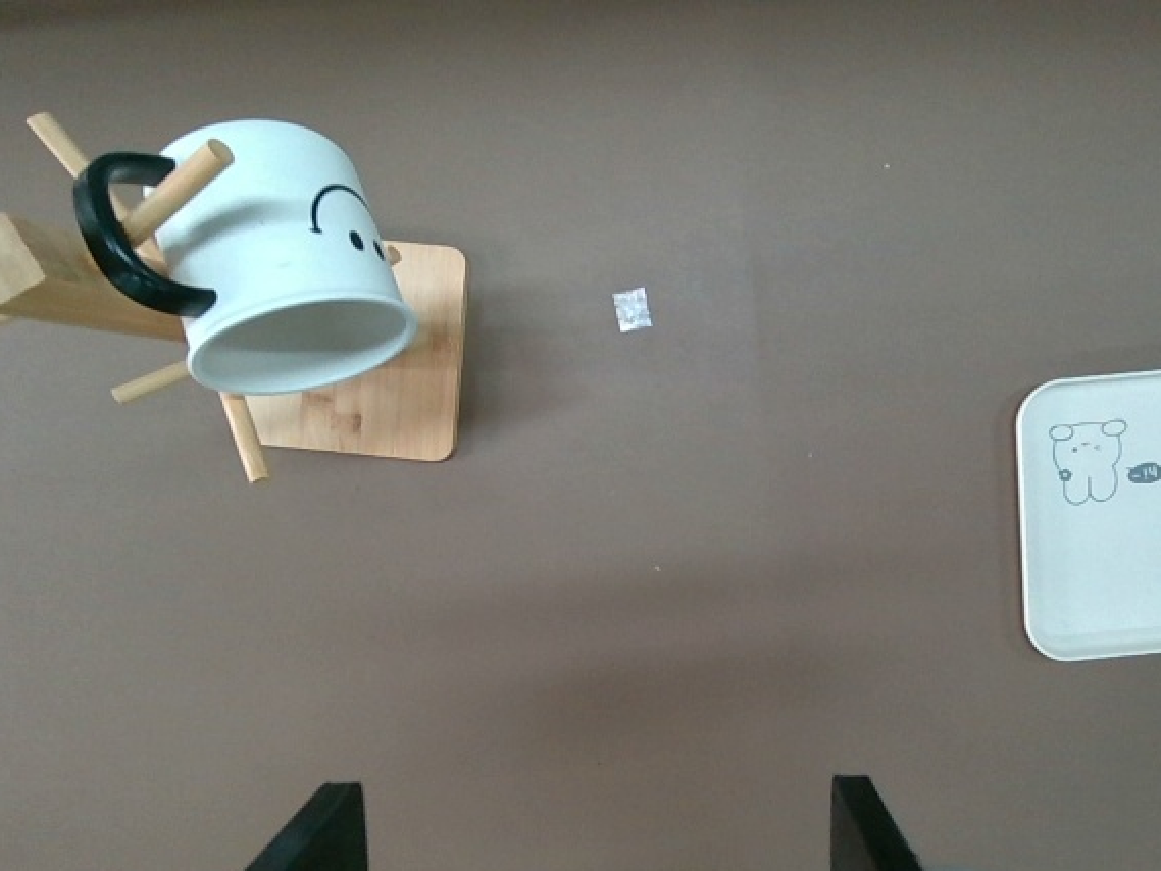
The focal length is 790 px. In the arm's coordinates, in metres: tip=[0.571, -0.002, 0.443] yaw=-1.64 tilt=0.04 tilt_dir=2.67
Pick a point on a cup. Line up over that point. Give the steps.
Cup: at (282, 268)
Spot straight below the gripper: (648, 508)
Offset right in the image ~ -0.133 m
Offset up in the image ~ 0.136 m
Image right, in the arm's axes = (cos(yaw), sin(yaw)) = (cos(-1.64), sin(-1.64)) = (-0.069, -0.998)
Image up, in the arm's axes = (-sin(yaw), cos(yaw)) = (0.998, -0.069)
Move = offset right * image right + offset up * image up = -0.133 * (-0.069, -0.998) + 0.136 * (0.998, -0.069) = (0.145, 0.123) m
Goal = tip + move = (0.571, -0.002) + (0.145, 0.123) = (0.716, 0.121) m
Length of the move = sqrt(0.145**2 + 0.123**2) = 0.190 m
Lined up to begin with (within 0.02 m)? 0.190 >= 0.02, so no
